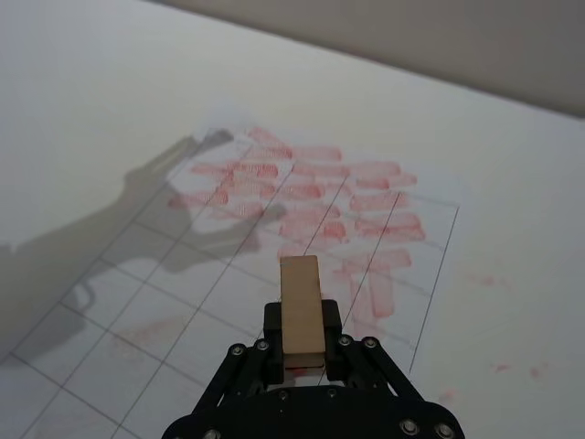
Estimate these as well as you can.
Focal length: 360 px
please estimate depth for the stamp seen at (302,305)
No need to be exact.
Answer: 0.16 m.
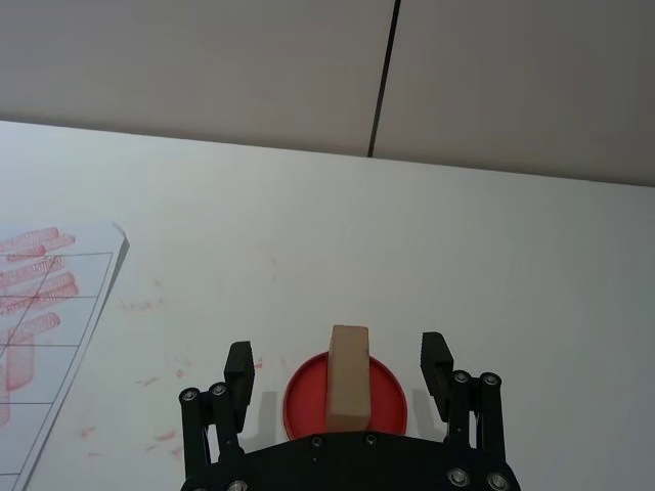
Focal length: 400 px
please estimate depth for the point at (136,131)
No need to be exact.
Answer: 0.38 m.
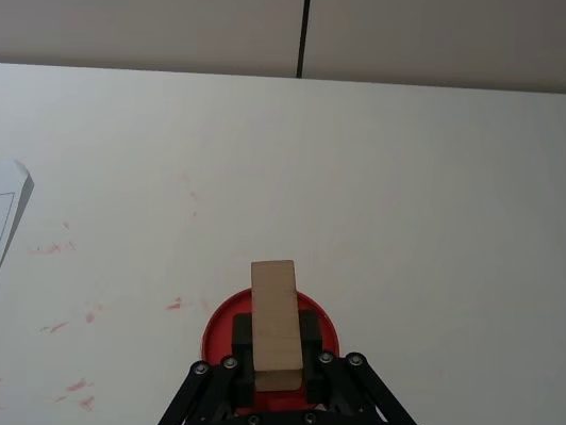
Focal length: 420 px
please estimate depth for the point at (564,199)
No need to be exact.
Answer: 0.28 m.
